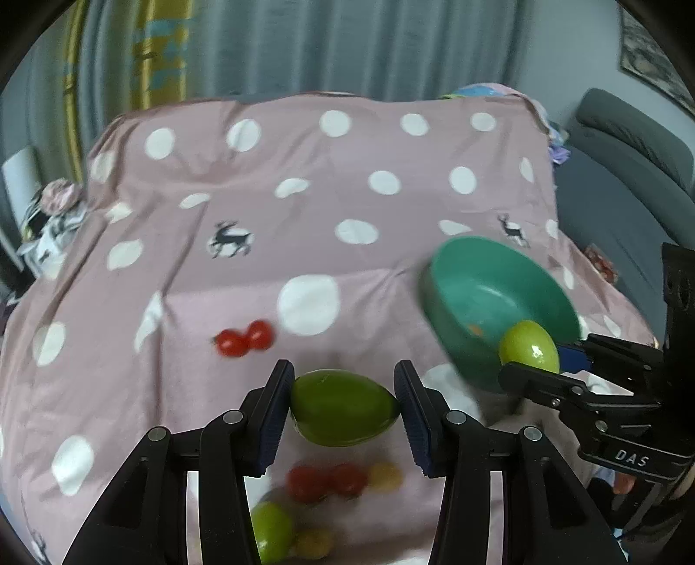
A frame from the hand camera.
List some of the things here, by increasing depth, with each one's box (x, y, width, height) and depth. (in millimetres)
- red tomato: [286, 465, 43, 39]; 154 mm
- red tomato: [330, 463, 38, 36]; 161 mm
- red tomato: [214, 329, 36, 28]; 234 mm
- red tomato: [246, 320, 29, 30]; 246 mm
- green bowl: [419, 237, 161, 155]; 345 mm

